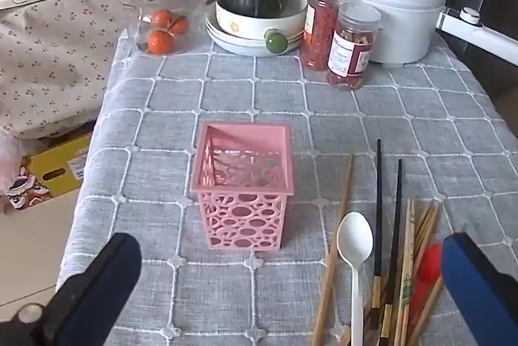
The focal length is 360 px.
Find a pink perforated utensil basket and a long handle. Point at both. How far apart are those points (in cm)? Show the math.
Pink perforated utensil basket: pixel (243, 192), depth ≈ 25.4 cm
Long handle: pixel (501, 43), depth ≈ 49.4 cm
Gap across the image ≈ 42.6 cm
Depth gap = 49.4 − 25.4 = 24.0 cm
Distance = √(gap across the image² + depth gap²) = √(42.6² + 24.0²) = 48.9 cm
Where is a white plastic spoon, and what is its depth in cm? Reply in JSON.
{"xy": [356, 264], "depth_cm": 31.8}
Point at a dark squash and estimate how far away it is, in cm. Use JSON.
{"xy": [259, 8], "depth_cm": 51.7}
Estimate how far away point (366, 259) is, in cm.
32.4
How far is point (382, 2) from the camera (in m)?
0.48
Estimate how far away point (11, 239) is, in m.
0.58
